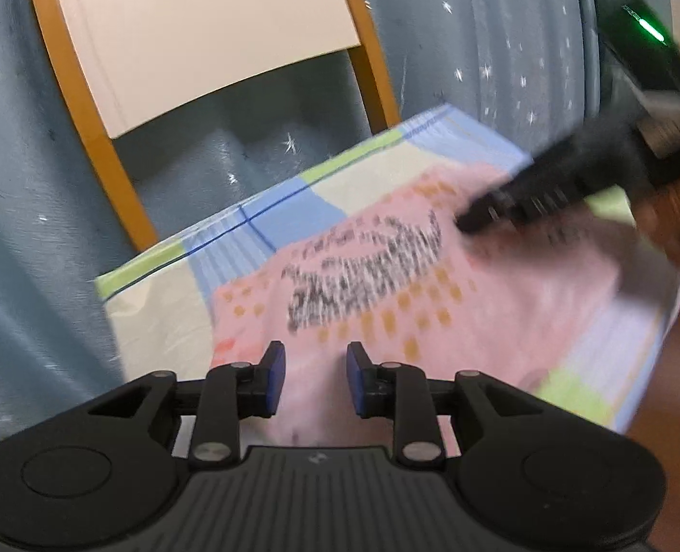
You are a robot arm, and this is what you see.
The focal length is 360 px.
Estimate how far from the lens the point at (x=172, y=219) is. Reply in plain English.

The depth is 0.404m.

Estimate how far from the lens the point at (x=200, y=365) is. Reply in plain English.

The depth is 0.208m.

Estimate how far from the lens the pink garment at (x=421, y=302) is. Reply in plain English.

The depth is 0.181m.

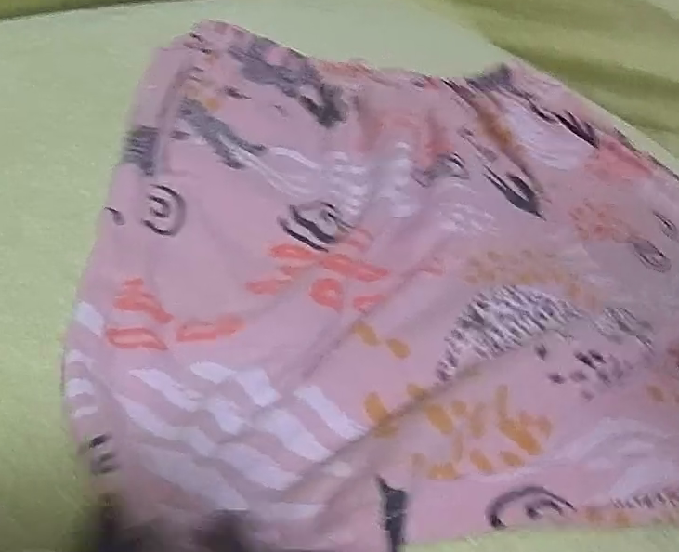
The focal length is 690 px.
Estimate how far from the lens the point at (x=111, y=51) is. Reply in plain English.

The depth is 0.373m.

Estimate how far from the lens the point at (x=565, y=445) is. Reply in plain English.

The depth is 0.224m.

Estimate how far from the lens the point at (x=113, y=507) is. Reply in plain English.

The depth is 0.157m.

